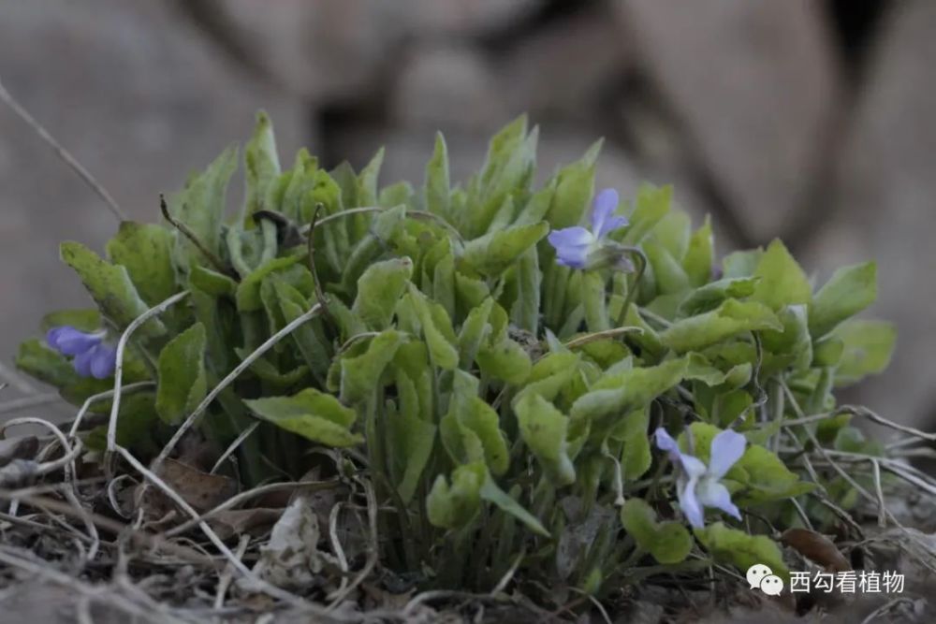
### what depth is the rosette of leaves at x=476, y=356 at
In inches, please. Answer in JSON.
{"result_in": 12.6}

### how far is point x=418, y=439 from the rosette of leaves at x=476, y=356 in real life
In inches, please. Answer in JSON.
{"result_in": 0.8}

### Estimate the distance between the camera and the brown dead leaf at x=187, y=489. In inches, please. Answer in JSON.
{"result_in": 13.4}

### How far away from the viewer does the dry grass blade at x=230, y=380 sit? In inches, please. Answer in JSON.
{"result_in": 13.2}

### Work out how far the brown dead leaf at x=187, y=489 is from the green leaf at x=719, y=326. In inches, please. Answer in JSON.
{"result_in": 4.4}

